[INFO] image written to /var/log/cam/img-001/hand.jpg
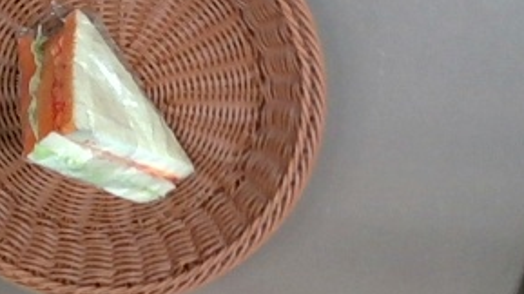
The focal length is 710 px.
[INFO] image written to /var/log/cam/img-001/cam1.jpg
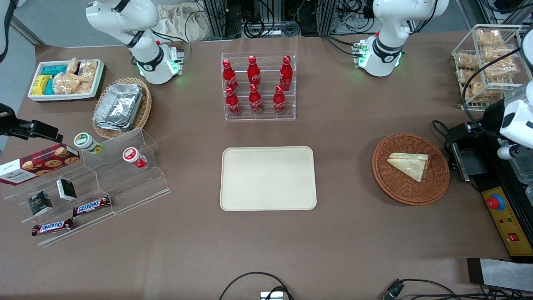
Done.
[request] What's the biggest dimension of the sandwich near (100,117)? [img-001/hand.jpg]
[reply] About 14.1 cm
